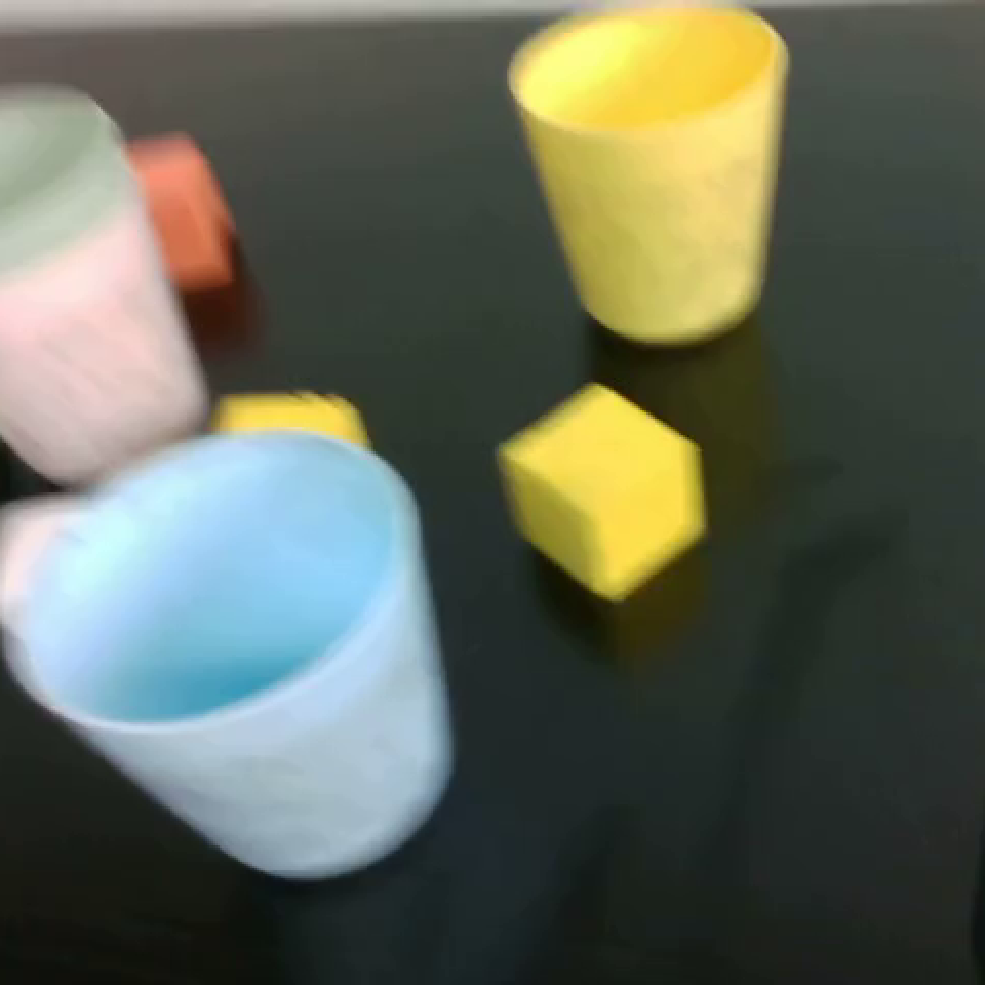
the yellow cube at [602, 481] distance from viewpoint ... 30.0 cm
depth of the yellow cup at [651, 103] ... 38.6 cm
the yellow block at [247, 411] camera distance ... 35.0 cm
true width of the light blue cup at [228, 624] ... 9.6 cm
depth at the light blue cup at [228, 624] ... 28.1 cm
